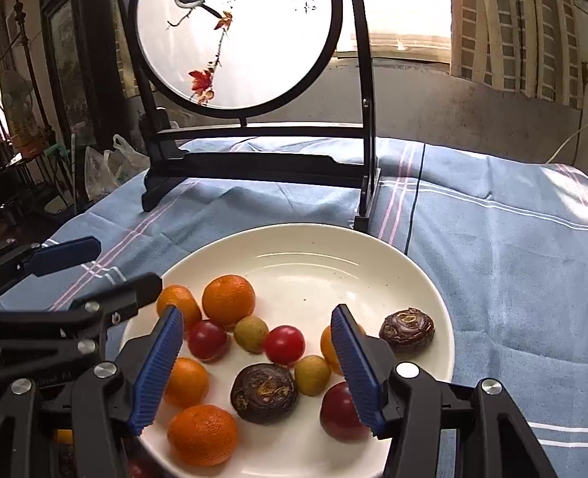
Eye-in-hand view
Q1. So how far is the round bird painting at (236, 24) from the surface at (237, 286) (inches)?
A1. 12.3 in.

Q2. If I'm looking through this camera, how far away is the white plate at (306, 262) (inches)?
A2. 12.0 in.

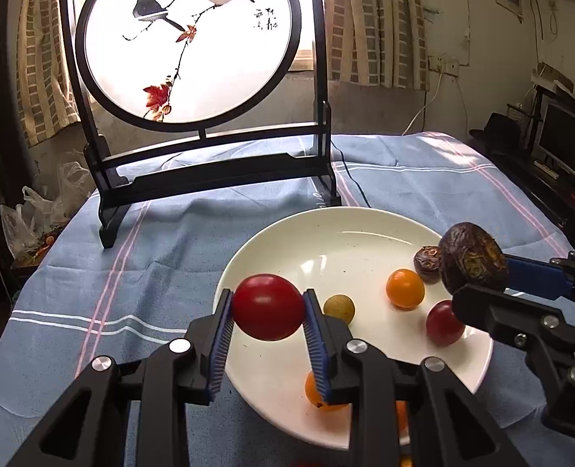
Q3. So how far is the yellow-green fruit at (338, 308) from the red tomato at (268, 306) (inches)?
A3. 4.8 in.

Q4. If I'm looking through this camera, how far away is the white plate at (338, 237) (inches)?
A4. 11.8 in.

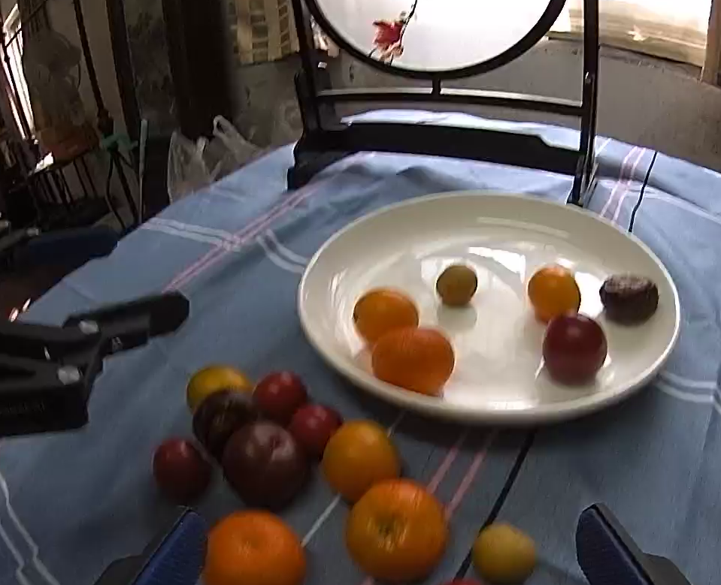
Q5. So how far is the surface at (46, 92) from the white plate at (654, 350) (inches)?
A5. 115.8 in.

Q6. If I'm looking through this camera, how far away is the white plate at (654, 350) (inches)?
A6. 9.0 in.

